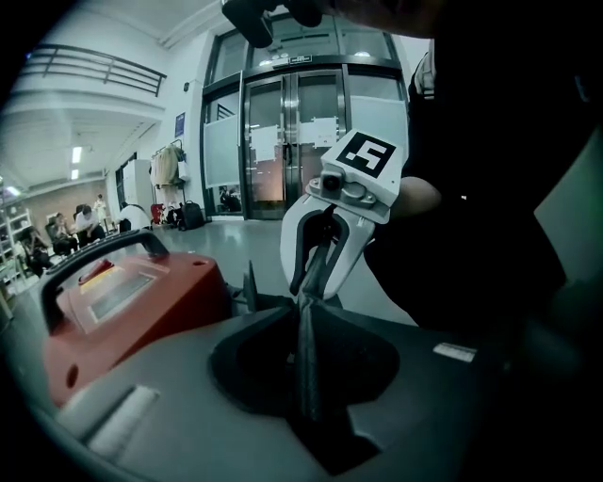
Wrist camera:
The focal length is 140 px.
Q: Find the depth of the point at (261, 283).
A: 32.8 inches
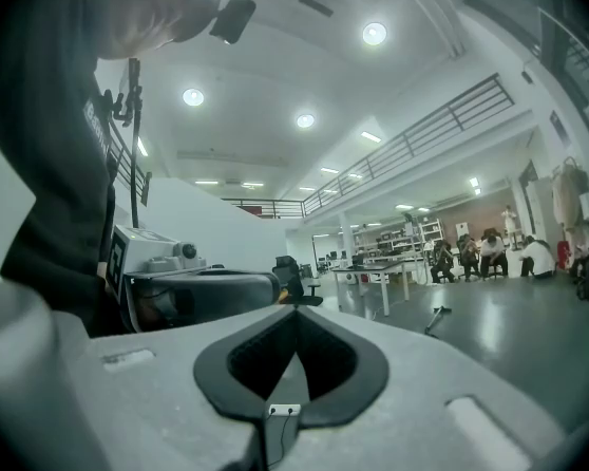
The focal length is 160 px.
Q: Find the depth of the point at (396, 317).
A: 75.6 inches
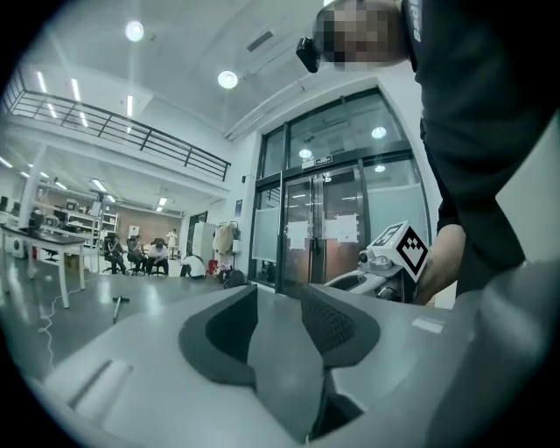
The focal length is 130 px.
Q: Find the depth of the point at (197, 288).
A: 89.0 inches
